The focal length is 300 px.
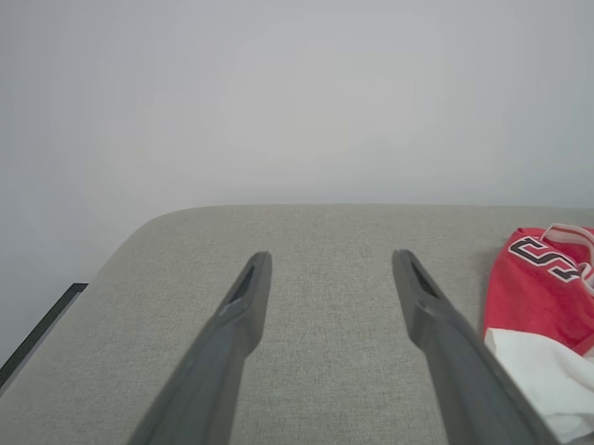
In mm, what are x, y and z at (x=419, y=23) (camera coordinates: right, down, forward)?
(193, -317, 448)

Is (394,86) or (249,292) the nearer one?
(249,292)

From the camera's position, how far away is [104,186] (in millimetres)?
630

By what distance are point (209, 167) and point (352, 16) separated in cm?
36.4

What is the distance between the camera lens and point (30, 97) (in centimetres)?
53.6

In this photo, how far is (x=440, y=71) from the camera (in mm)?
484

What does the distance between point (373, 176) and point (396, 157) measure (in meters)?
0.06

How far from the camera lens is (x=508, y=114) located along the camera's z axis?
1.688 feet

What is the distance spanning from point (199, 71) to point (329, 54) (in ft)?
0.70

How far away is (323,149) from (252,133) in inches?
5.28

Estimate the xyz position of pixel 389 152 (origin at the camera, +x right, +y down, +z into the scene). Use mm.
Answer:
(178, -135, 568)

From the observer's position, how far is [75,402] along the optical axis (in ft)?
0.85

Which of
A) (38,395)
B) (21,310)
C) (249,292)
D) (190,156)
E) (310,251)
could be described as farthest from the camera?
(21,310)

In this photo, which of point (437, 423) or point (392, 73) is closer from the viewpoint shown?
point (437, 423)

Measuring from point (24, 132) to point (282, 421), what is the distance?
0.66 m

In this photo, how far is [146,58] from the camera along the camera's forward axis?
50.0 cm

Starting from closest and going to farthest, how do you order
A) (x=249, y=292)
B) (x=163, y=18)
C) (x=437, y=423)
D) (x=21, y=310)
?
1. (x=249, y=292)
2. (x=437, y=423)
3. (x=163, y=18)
4. (x=21, y=310)

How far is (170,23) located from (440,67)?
1.434 ft

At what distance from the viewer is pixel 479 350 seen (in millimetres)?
60

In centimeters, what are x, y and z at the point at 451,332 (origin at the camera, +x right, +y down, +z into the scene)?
(3.4, 2.5, 6.5)

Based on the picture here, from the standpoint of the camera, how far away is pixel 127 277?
38.0 centimetres

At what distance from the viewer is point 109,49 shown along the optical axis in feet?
1.62

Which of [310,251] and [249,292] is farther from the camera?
[310,251]
